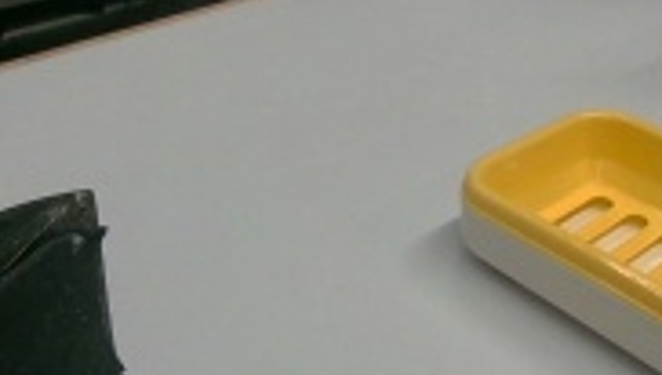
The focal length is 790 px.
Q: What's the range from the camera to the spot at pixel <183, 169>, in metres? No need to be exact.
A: 0.39
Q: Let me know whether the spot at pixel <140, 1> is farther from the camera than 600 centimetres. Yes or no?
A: No.
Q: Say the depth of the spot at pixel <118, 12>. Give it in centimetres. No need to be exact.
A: 230
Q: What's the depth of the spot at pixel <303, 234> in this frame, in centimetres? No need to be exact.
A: 34
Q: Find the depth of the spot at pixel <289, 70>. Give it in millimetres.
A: 476
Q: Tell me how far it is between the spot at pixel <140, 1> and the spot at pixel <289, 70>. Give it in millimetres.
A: 1971
